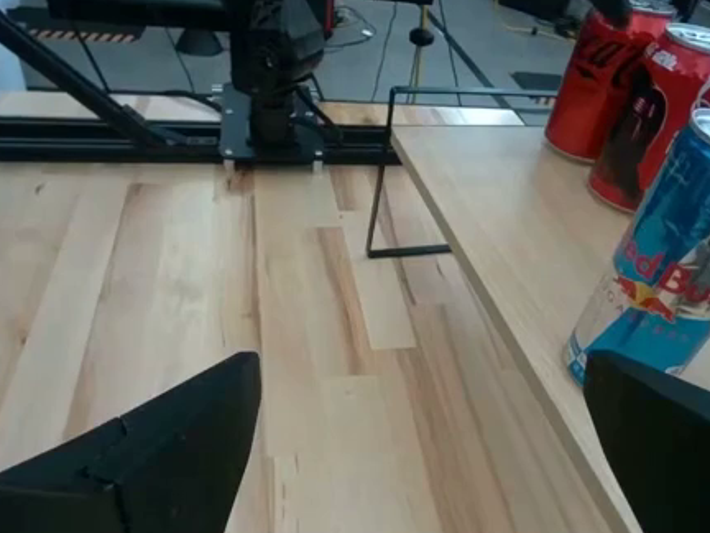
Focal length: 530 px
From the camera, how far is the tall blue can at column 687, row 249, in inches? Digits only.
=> 7.8
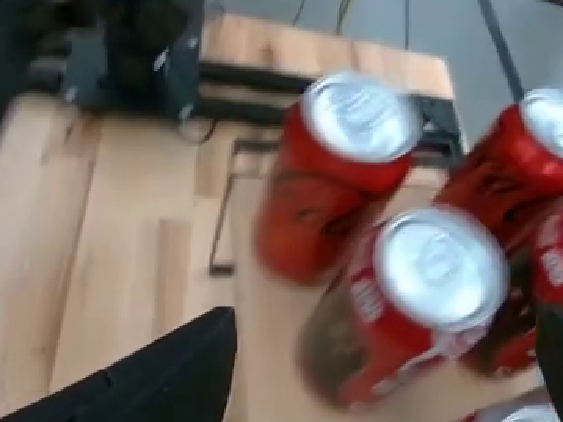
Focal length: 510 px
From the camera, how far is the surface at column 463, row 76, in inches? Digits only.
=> 81.4
